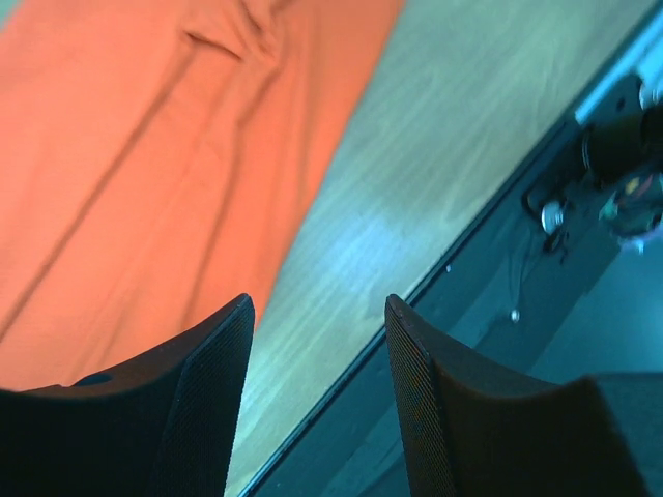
Relative to my fingertips, how far to the side is the orange t-shirt near (x=171, y=128)? Answer in a sentence. Answer: My estimate is 0.109m to the left.
What distance separates the orange t-shirt near (x=171, y=128) from the camera? Tell me briefly. Answer: Close to 0.286m.
